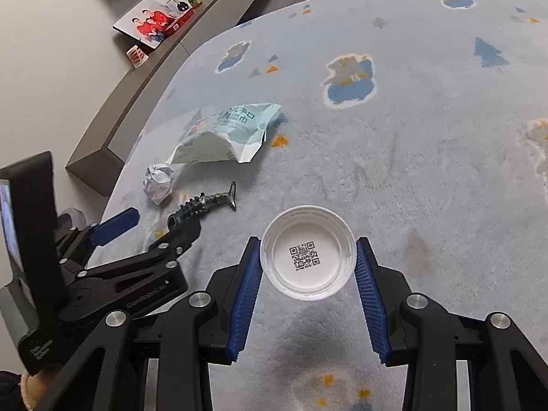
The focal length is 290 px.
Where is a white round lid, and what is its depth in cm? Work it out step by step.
Location: (307, 247)
Edges: (274, 218), (342, 286)
Size in pixels = sqrt((342 - 274)^2 + (286 - 218)^2) = 96 px
Real size ≈ 4.0 cm
Depth = focal length * real size / size in pixels = 290 * 4.0 / 96 = 12.1 cm
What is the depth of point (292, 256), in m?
0.119
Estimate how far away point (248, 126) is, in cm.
24.5
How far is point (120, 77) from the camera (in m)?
0.962
